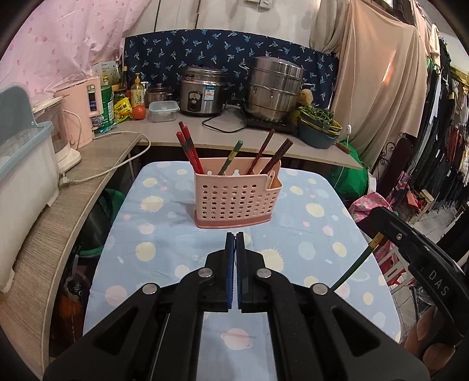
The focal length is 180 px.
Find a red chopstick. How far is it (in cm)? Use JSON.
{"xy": [179, 135], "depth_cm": 23.9}
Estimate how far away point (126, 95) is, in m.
0.767
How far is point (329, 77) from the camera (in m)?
0.924
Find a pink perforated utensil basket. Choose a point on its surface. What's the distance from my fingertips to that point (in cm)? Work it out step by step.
Where the fingertips would meet: at (234, 237), depth ≈ 13.1 cm
Pink perforated utensil basket: at (228, 200), depth ≈ 36.1 cm
Forward = object depth - fingertip depth = 36.1 - 13.1 = 23.0 cm
Right of the fingertips ≈ -1.3 cm
Down from the fingertips ≈ -1.5 cm
Total distance = √(forward² + right² + down²) = √(23.0² + (-1.3)² + (-1.5)²) = 23.1 cm
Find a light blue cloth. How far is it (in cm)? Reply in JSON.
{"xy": [311, 240], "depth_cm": 40.5}
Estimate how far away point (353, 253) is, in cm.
38.2
